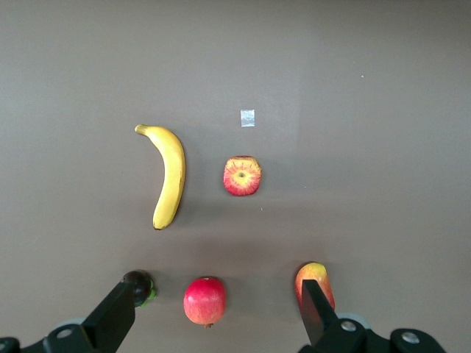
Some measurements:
<question>After rotating this photo by 360 degrees, is the apple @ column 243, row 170 to the right or left of the long curved yellow banana?</question>
<answer>right</answer>
<question>Would a small move of the gripper to the camera's right take it farther from the long curved yellow banana?</question>
<answer>yes</answer>
